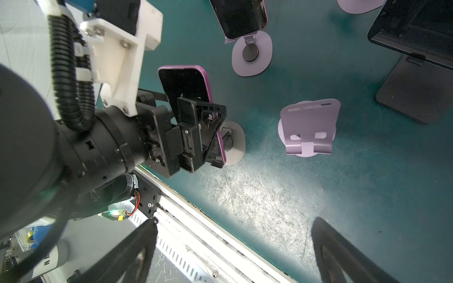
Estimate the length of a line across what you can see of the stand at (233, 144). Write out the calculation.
True size ≈ 7.9 cm
Endpoints: (231, 121), (236, 163)
Apparent size = √((236 − 231)² + (163 − 121)²) = 42 px
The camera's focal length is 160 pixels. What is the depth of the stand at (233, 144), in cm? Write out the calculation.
Distance from the camera = focal length × true size / apparent size = 160 × 7.9 / 42 = 30.1 cm
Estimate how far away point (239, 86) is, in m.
0.318
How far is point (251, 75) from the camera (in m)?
0.308
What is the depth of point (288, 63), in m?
0.283
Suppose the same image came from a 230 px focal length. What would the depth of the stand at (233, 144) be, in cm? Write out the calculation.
Distance from the camera = focal length × true size / apparent size = 230 × 7.9 / 42 = 43.3 cm
